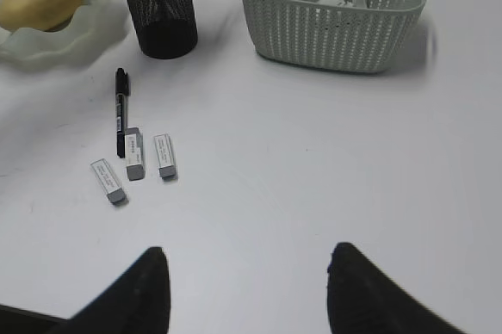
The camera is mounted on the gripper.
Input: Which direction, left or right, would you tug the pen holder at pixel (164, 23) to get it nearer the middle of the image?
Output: right
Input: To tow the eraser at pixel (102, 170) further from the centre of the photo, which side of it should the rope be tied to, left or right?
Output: left
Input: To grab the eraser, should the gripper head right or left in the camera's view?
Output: left
